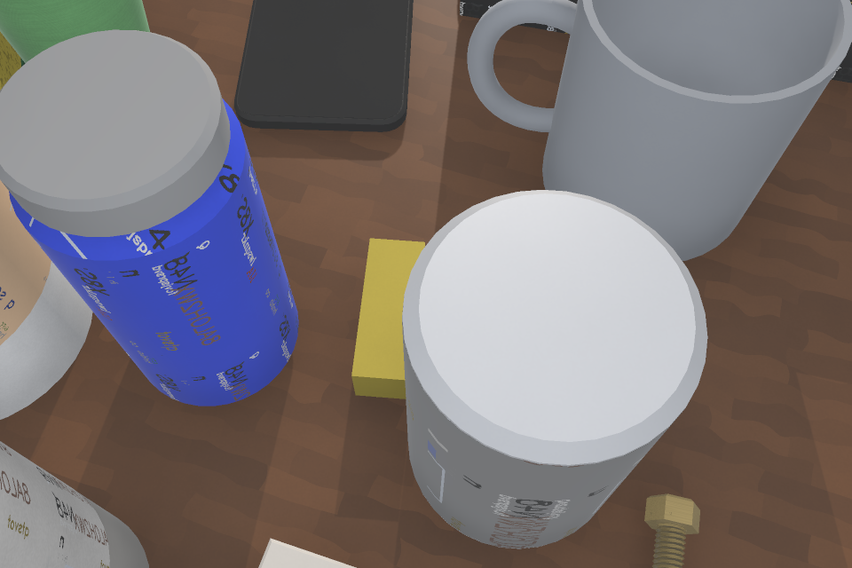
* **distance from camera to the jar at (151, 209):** 7.4 inches
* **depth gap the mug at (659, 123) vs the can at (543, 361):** 2.7 inches
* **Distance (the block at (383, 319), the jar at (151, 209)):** 4.7 inches
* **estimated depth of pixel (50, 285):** 10.9 inches
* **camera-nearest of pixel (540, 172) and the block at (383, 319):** the block at (383, 319)
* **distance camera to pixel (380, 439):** 11.4 inches
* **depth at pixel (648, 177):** 11.0 inches
